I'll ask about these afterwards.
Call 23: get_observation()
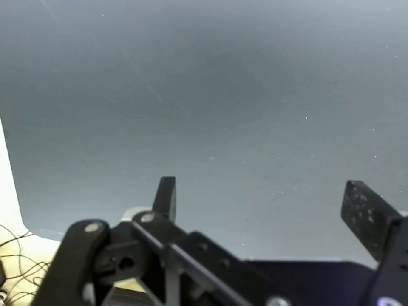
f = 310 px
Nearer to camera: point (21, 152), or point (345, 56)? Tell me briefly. That's point (345, 56).
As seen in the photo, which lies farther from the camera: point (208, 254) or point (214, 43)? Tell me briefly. It would be point (214, 43).
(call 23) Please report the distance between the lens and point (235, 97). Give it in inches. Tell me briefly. Approximately 22.1 in.
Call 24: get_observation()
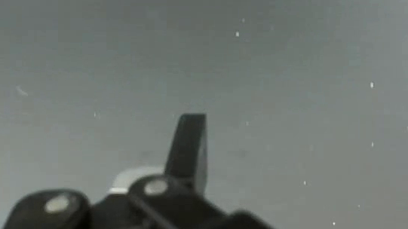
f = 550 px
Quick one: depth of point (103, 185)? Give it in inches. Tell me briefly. Roughly 21.6 in.
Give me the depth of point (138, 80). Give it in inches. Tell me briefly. Estimated at 19.2 in.
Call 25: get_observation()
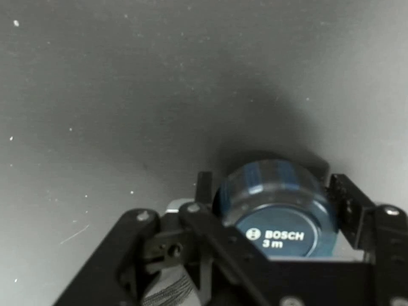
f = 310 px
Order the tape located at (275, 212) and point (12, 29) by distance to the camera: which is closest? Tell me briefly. It's the tape located at (275, 212).
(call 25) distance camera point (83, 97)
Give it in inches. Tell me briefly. 6.8 in or so.
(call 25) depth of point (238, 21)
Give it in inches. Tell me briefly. The depth is 6.0 in.
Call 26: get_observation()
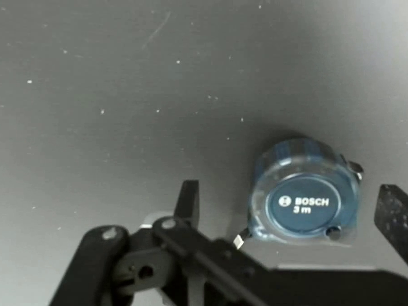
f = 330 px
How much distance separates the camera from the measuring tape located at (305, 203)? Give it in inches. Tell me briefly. It's roughly 7.0 in from the lens.
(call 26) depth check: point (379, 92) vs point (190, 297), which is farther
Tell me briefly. That would be point (379, 92).
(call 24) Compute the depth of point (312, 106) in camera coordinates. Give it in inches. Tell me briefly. Somewhere near 19.0 in.
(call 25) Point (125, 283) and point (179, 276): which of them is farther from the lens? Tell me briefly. Point (179, 276) is further away.
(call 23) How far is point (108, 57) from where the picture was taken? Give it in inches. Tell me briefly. About 21.5 in from the camera.
